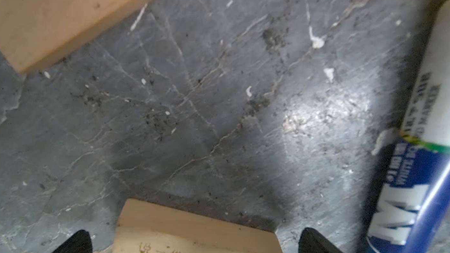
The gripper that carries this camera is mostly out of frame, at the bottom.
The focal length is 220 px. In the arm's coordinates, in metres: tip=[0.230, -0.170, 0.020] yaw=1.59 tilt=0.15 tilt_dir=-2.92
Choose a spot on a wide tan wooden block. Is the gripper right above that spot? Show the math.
Wide tan wooden block: at (169, 242)
Spot straight below the gripper: (193, 245)
Error right in the image ~ -0.011 m
Error up in the image ~ 0.002 m
Image right, in the arm's axes = (cos(yaw), sin(yaw)) = (cos(1.59), sin(1.59)) = (-0.019, 1.000)
Image up, in the arm's axes = (-sin(yaw), cos(yaw)) = (-1.000, -0.019)
Move = error right * image right + error up * image up = -0.011 * (-0.019, 1.000) + 0.002 * (-1.000, -0.019) = (-0.002, -0.011) m
Target = tip + move = (0.230, -0.170) + (-0.002, -0.011) = (0.228, -0.181) m
Length of the move = sqrt((-0.002)**2 + (-0.011)**2) = 0.011 m
Lined up (within 0.02 m)? 0.011 < 0.02, so yes
